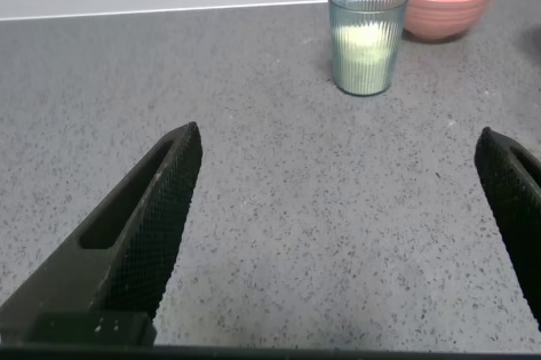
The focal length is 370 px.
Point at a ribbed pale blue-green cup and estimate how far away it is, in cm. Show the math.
Position in the image: (366, 1)
Opposite edges: (332, 37), (399, 37)
Apparent size = 399 - 332 = 67 px
Physical size ≈ 7.1 cm
Depth = focal length · physical size / apparent size = 370 · 7.1 / 67 = 39.2 cm
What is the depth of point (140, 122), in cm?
43.0
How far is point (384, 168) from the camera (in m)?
0.359
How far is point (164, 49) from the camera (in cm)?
55.2
